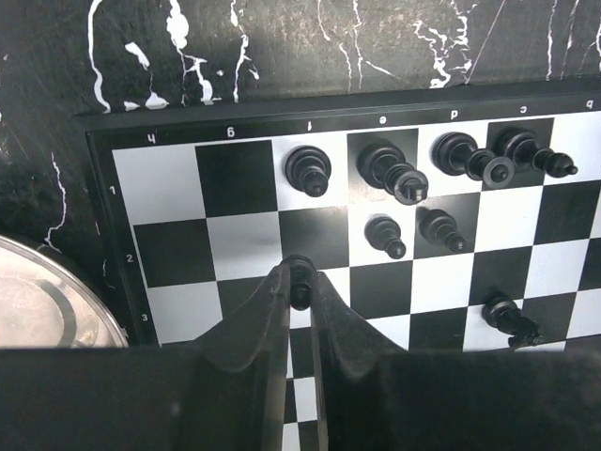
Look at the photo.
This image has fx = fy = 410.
> i need the depth for the squares located at (x=244, y=179)
Answer in millimetres. Number only.
174
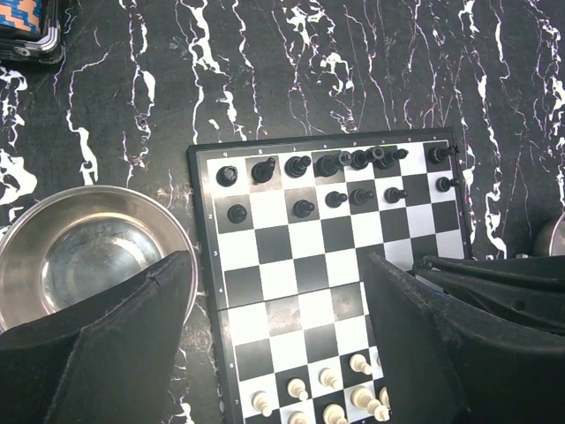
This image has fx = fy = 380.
> i need the depth for the steel bowl located at (x=77, y=252)
Answer in millimetres. Number only.
300
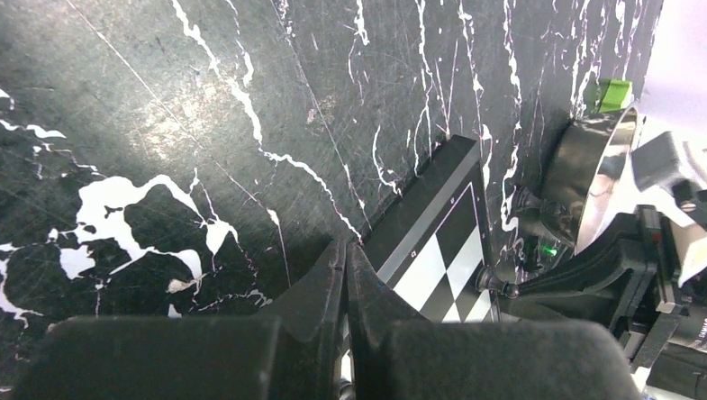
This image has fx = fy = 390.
> i need the depth for the point at (x=153, y=186)
Answer in millimetres. Number only.
93
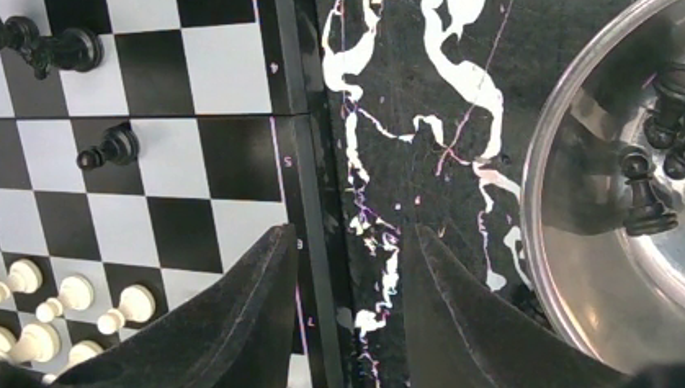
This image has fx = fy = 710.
> i need the depth for the point at (x=476, y=25)
Answer in millimetres. Number only.
222
